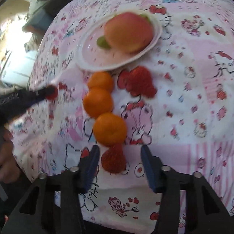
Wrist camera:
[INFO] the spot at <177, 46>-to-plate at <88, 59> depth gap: 87 millimetres.
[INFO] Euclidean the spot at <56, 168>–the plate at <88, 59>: 244 millimetres.
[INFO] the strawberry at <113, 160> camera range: 119 millimetres.
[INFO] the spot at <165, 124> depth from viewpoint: 129 millimetres.
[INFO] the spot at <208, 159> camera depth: 87 millimetres.
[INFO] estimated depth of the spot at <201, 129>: 102 millimetres.
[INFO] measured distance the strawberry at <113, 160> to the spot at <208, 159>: 113 millimetres.
